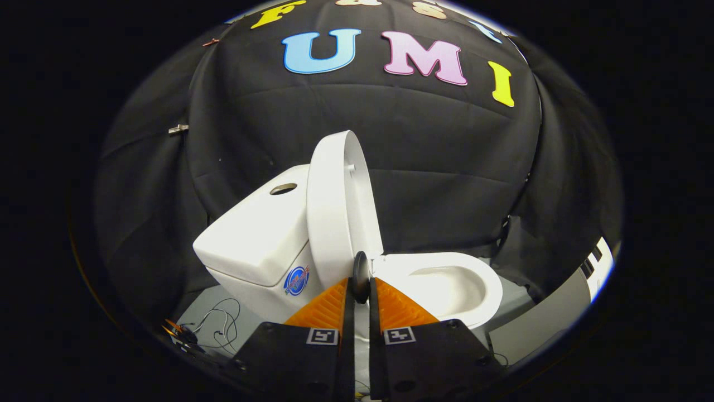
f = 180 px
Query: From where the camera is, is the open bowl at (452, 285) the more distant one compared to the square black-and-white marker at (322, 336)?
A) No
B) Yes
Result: B
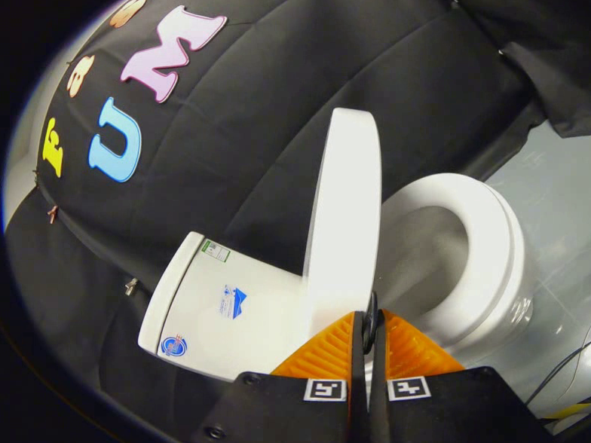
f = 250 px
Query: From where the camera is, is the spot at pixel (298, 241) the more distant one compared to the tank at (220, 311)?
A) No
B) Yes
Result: B
